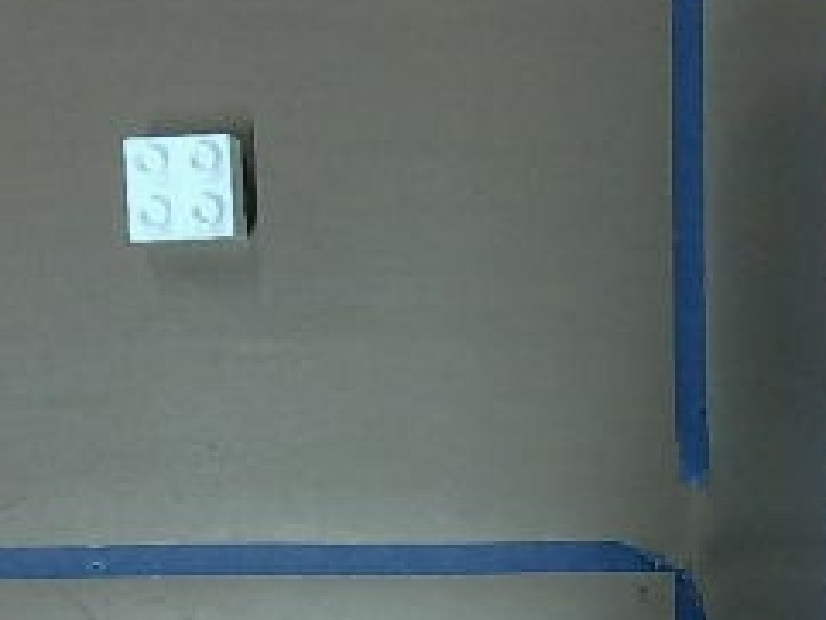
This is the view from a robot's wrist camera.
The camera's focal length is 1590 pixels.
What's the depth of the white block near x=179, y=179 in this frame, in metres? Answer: 0.490
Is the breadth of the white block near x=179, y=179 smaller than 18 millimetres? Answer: No
